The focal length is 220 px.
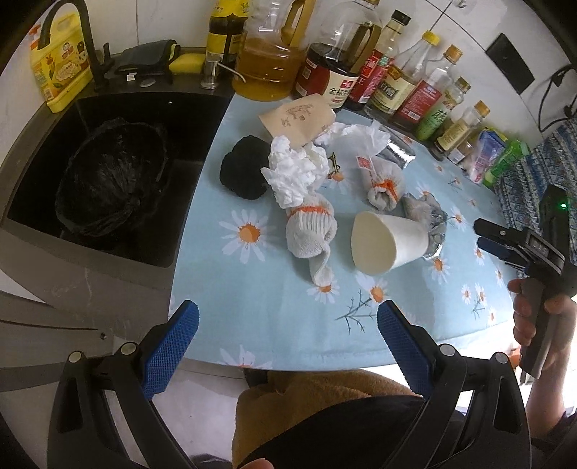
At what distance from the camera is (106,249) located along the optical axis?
0.837 ft

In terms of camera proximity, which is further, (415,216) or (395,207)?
(395,207)

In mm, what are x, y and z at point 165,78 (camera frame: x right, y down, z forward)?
(-248, -323, 304)

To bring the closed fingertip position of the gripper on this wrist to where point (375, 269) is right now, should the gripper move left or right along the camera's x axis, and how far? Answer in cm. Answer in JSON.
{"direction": "right", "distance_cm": 9.6}

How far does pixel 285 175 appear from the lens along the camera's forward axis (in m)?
0.20

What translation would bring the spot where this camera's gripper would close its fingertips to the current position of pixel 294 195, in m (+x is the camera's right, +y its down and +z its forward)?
(0.004, -0.076, 0.070)

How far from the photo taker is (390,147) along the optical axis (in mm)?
316

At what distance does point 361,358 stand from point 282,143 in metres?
0.25

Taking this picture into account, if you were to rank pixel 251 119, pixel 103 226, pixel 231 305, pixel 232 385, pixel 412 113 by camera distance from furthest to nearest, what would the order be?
pixel 232 385 > pixel 412 113 > pixel 251 119 > pixel 103 226 > pixel 231 305

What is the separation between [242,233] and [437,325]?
314 mm

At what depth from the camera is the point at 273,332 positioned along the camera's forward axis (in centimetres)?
21.5

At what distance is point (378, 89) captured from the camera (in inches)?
13.51

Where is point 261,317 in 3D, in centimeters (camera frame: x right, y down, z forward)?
(-2.8, 7.9, 21.7)

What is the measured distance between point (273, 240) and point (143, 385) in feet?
0.68

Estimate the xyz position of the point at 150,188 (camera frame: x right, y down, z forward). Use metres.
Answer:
(-0.209, -0.078, 0.279)

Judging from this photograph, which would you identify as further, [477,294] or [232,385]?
[232,385]

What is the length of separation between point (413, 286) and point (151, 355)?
318 millimetres

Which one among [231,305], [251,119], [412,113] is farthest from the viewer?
[412,113]

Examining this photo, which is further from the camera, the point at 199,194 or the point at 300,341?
the point at 199,194

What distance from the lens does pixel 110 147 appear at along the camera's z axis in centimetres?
32.9

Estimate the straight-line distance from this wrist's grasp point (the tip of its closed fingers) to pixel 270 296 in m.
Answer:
0.10

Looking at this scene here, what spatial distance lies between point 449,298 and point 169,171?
20.44 inches

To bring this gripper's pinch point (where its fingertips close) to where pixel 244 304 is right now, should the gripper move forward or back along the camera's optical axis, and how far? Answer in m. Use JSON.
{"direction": "forward", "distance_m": 0.086}

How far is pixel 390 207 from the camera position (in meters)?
0.30

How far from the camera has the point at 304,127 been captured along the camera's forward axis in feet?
0.84

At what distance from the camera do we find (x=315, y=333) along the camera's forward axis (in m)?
0.23

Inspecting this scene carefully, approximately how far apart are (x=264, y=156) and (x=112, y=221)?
0.23 metres
